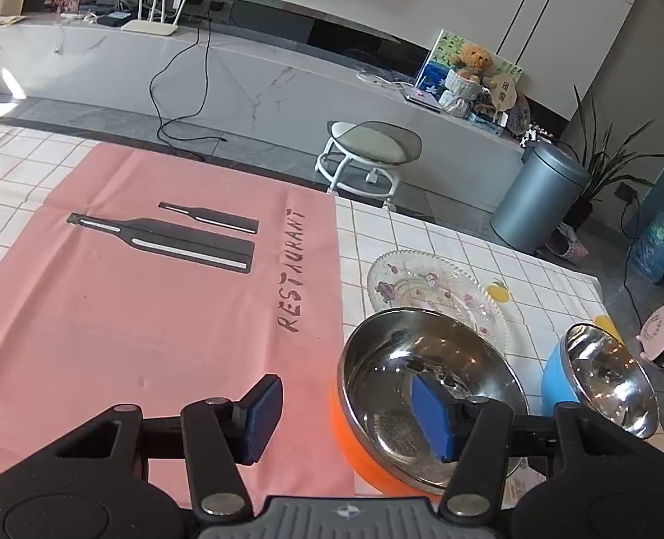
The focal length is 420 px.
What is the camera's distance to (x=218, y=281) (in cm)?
33.2

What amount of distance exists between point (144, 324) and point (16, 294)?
109mm

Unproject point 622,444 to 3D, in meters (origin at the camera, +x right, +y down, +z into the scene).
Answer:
(0.064, 0.038, 0.070)

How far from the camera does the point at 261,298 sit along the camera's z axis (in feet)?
1.094

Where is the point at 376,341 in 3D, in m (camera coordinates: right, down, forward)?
(0.027, 0.043, 0.247)

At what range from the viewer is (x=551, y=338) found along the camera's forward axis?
42.7cm

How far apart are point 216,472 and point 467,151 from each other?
5.236ft

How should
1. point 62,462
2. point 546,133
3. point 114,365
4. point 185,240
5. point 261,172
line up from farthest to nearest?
point 546,133 > point 261,172 > point 185,240 > point 114,365 > point 62,462

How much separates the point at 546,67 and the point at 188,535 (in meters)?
1.936

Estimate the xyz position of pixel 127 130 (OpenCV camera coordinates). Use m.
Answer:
(-0.696, -0.477, 1.249)

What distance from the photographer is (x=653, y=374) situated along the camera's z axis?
1.205 meters

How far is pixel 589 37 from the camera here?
1359 millimetres

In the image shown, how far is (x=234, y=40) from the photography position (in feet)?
4.363

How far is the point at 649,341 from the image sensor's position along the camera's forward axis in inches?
50.55

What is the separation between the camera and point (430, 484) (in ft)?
0.591

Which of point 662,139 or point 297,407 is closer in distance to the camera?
point 297,407

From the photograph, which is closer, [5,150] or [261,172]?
[5,150]

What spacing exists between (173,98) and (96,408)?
1.374 metres

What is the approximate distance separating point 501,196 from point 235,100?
1104 mm

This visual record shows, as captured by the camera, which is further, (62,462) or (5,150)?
(5,150)

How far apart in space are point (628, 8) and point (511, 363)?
1.905m

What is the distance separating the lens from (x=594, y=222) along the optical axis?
199.4cm

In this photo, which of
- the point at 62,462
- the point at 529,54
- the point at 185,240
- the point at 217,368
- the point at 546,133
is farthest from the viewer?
the point at 546,133
